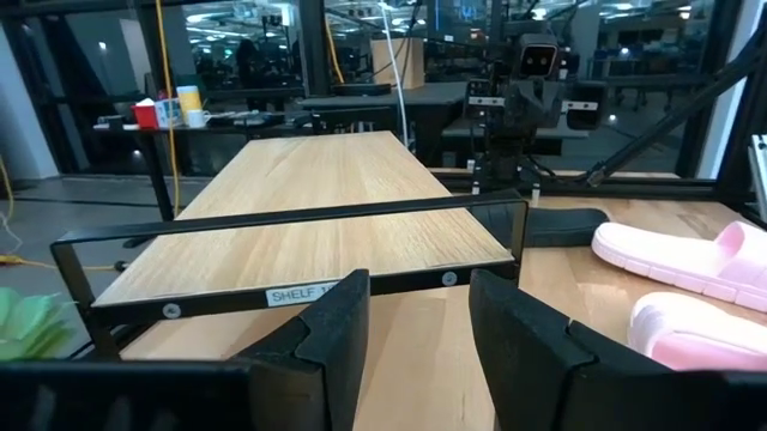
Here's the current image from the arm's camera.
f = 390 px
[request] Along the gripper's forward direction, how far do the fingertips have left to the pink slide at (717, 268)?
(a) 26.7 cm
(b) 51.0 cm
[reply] a
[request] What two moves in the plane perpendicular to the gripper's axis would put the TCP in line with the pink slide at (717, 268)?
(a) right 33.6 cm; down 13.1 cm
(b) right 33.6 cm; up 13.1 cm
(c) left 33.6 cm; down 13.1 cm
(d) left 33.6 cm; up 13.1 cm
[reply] a
